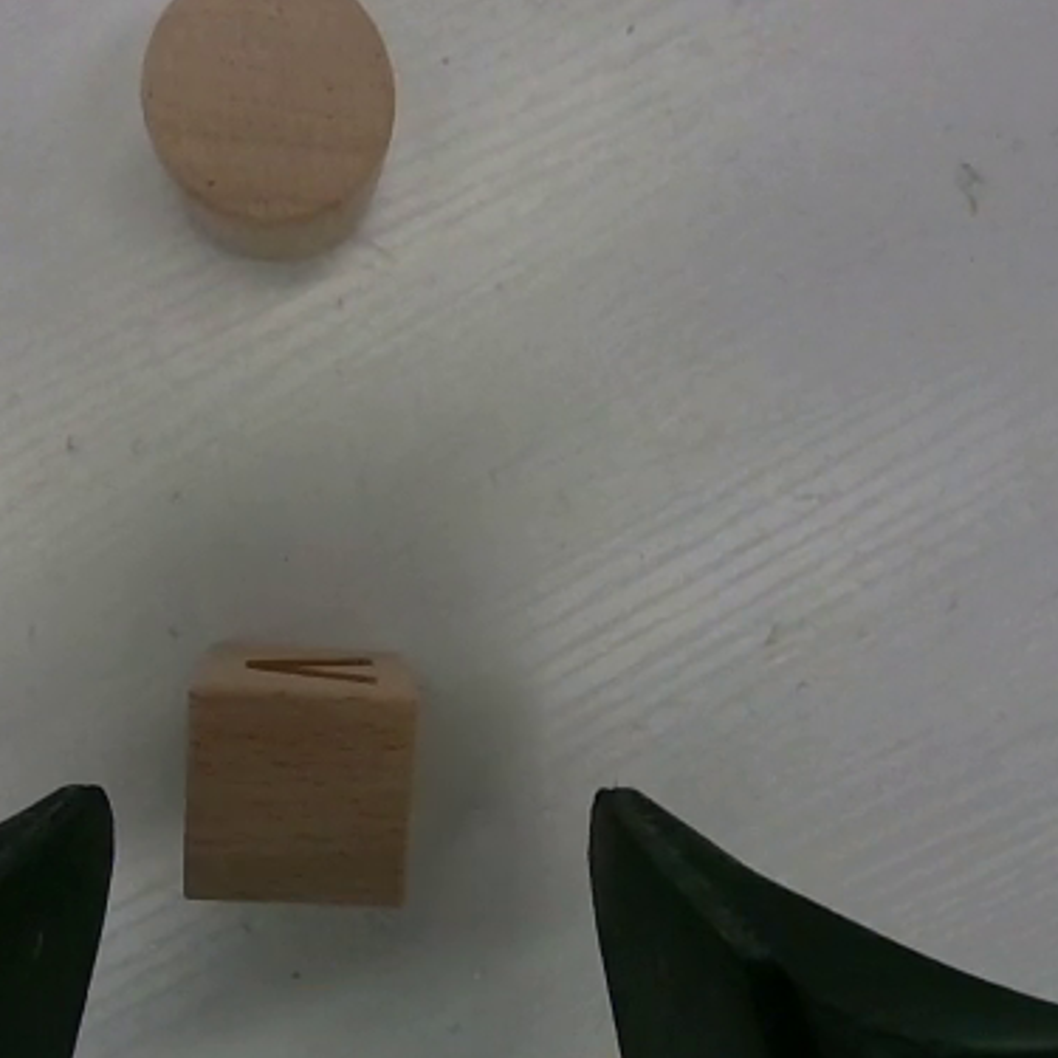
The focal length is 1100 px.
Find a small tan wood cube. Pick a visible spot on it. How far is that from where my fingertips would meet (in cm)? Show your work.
Where the fingertips would meet: at (338, 865), depth ≈ 14.8 cm
Small tan wood cube: at (303, 737), depth ≈ 14.5 cm
Ahead = object depth − fingertip depth = 14.5 − 14.8 = -0.3 cm
Right of the fingertips ≈ -0.4 cm
Down from the fingertips ≈ -1.7 cm
Distance = √(ahead² + right² + down²) = √((-0.3)² + (-0.4)² + (-1.7)²) = 1.8 cm
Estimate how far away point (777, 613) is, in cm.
17.8
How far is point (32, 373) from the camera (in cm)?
15.9
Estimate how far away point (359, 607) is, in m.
0.172
